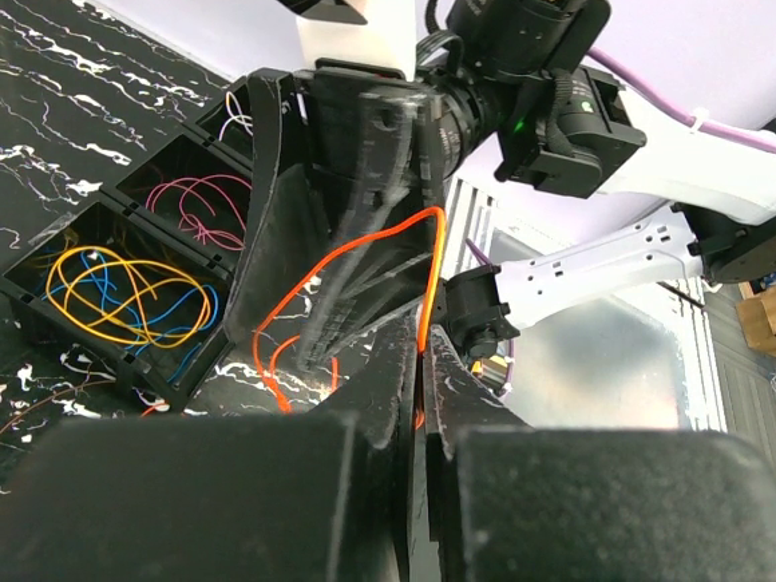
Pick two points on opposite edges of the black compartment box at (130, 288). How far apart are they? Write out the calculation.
True size ≈ 11.8 cm
Edges: (91, 351), (164, 236)
Apparent size = √((164 − 91)² + (351 − 236)²) = 136 px
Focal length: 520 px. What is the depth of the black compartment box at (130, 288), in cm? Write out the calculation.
Distance from the camera = focal length × true size ÷ apparent size = 520 × 11.8 ÷ 136 = 45.1 cm
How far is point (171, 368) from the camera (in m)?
0.498
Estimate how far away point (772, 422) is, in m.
2.426
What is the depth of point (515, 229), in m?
0.866
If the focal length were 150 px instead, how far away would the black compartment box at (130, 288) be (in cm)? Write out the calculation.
Distance from the camera = focal length × true size ÷ apparent size = 150 × 11.8 ÷ 136 = 13.0 cm
